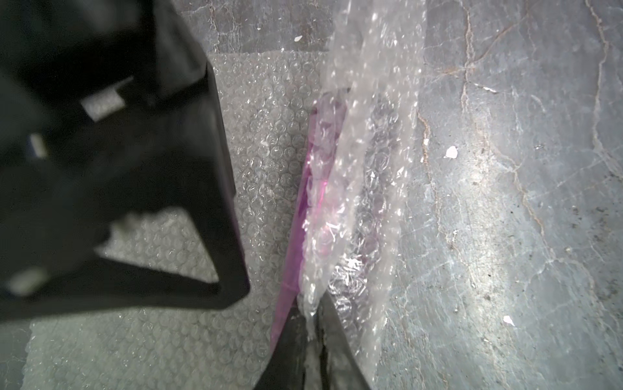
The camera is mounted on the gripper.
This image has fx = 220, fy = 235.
Prompt: How should I move — left/right, up/down — so the gripper aims at the bubble wrap at column 133, row 348? Tell me briefly.
Response: Approximately 14.5 cm to the left and 10.2 cm down.

Prompt: If the end effector travels 2.4 cm straight along where it's pointed, does it stop short of the bubble wrap at column 133, row 348?
Response: Yes

